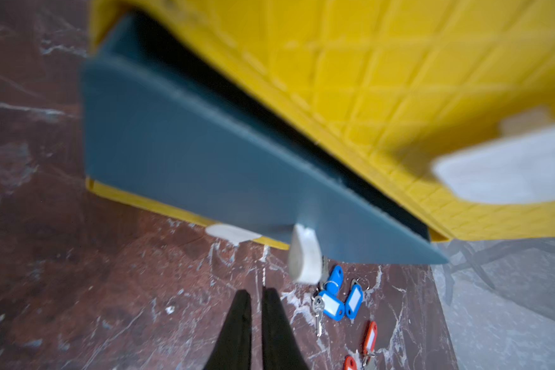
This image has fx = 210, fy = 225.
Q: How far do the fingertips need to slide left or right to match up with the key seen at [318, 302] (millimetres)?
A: Something like 74 millimetres right.
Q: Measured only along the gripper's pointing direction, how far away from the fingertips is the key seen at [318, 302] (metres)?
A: 0.103 metres forward.
